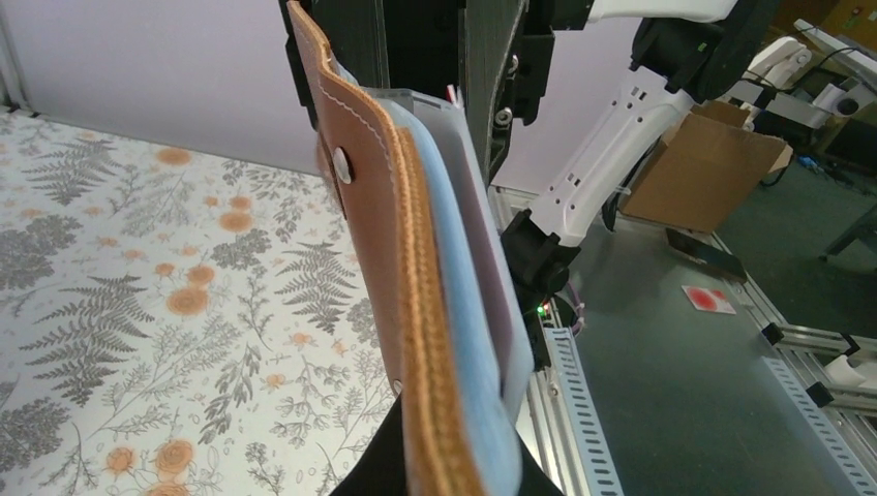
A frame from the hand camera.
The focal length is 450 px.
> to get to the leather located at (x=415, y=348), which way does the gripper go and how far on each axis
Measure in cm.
0.5 centimeters left, 3.1 centimeters up and 1.9 centimeters back
